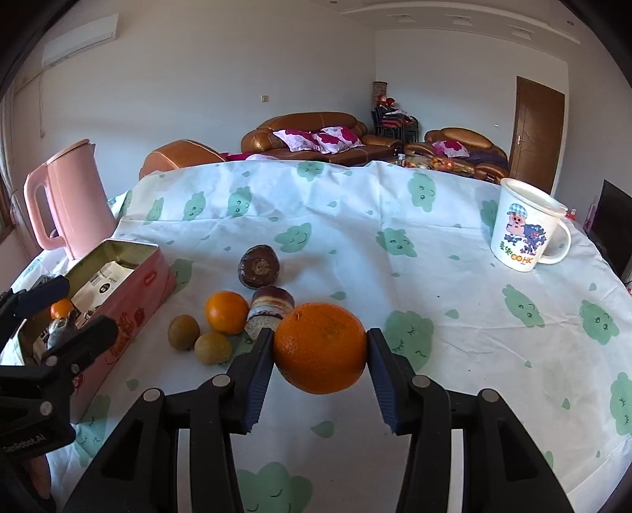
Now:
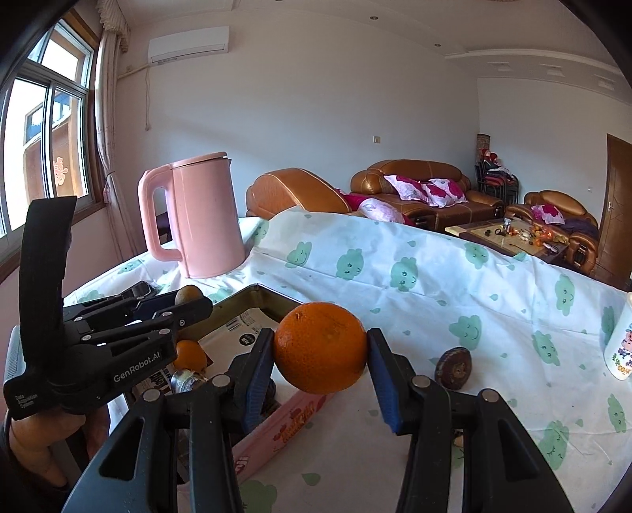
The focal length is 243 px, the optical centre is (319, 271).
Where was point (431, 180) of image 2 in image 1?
[323, 130]
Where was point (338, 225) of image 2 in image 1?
[186, 177]
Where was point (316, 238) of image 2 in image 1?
[168, 193]
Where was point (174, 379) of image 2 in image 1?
[50, 327]
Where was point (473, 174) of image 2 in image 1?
[369, 120]
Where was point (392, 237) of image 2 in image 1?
[228, 173]
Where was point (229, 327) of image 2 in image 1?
[92, 282]
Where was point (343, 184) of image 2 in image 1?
[234, 147]
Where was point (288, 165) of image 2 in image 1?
[175, 139]
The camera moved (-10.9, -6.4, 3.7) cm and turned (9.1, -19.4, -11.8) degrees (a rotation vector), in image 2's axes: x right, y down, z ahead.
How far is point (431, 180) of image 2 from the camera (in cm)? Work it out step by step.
Same point in image 1: (323, 130)
Lens distortion: too large to triangulate
Depth by eye ≈ 263.2 cm
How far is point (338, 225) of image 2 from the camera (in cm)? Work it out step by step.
Same point in image 1: (186, 177)
Lens distortion: too large to triangulate
Depth by eye ≈ 44.1 cm
